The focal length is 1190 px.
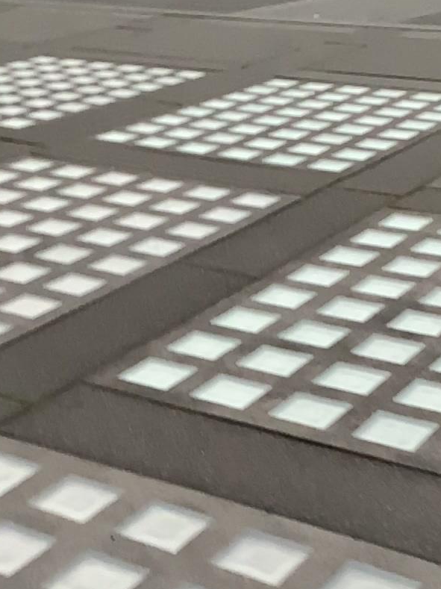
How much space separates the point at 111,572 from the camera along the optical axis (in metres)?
2.61

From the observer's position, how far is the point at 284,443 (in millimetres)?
3195

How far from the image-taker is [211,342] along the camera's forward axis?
12.7 feet

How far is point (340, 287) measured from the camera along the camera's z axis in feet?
14.2

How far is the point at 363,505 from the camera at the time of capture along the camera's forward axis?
2883 mm
